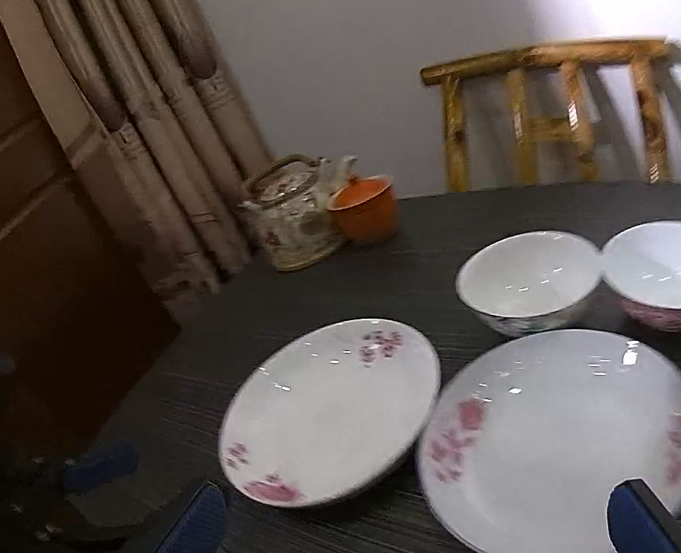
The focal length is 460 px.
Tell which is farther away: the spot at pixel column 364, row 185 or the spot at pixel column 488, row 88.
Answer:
the spot at pixel column 488, row 88
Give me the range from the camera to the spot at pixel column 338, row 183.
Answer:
roughly 64.7cm
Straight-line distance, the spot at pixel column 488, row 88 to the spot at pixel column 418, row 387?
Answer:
roughly 59.5cm
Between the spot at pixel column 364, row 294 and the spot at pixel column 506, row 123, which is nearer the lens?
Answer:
the spot at pixel column 364, row 294
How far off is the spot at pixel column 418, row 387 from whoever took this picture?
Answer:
roughly 32.7cm
